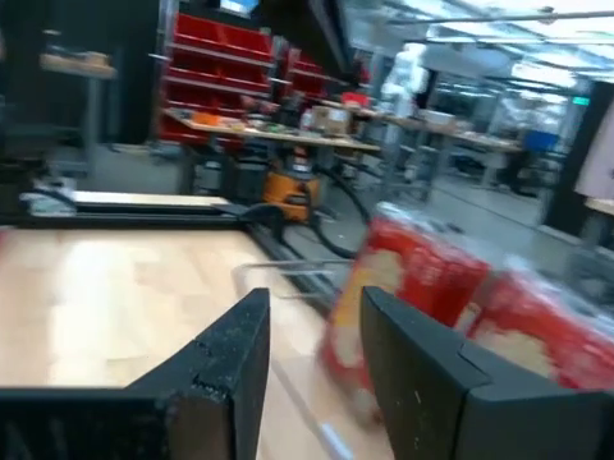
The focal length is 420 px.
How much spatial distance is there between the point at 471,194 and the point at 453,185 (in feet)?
0.89

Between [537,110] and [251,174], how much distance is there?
416.9 centimetres

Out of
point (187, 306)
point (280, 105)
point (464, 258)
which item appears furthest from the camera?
point (280, 105)

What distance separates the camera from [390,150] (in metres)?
3.89

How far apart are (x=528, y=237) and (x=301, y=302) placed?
4.54 metres

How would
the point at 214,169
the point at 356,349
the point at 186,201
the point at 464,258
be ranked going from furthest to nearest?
the point at 214,169 → the point at 186,201 → the point at 356,349 → the point at 464,258

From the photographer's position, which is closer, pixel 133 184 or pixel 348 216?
pixel 133 184

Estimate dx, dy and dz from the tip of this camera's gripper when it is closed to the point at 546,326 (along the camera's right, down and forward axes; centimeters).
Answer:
(14.7, 4.1, 15.9)

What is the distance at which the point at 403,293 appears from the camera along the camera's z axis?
34.4cm

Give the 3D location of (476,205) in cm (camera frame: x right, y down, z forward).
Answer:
(206.3, -30.6, 527.0)

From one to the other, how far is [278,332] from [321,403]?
0.355ft

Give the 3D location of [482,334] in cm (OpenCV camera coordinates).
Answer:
(12.1, 7.2, 29.7)

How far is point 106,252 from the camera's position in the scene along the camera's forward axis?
547mm

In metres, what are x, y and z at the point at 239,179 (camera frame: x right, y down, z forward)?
(-0.498, -0.368, 2.997)

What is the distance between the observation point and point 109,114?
150.32 inches

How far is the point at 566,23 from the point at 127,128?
511.6cm

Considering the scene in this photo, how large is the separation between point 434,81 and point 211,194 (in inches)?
140.88

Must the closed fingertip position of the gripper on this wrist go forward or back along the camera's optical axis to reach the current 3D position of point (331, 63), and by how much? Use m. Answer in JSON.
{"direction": "forward", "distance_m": 0.202}

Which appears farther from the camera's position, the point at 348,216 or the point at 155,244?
the point at 348,216

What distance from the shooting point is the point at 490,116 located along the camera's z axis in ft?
18.05

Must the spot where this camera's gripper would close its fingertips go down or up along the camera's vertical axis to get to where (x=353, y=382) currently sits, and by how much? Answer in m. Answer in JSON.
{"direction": "down", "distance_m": 0.117}

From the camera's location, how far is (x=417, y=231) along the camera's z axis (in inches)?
14.13

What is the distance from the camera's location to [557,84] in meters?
5.29

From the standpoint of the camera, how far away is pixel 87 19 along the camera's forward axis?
345.3 centimetres

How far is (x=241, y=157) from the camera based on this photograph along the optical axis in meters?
3.12

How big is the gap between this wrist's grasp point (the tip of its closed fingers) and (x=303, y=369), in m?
0.33

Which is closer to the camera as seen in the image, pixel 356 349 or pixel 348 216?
pixel 356 349
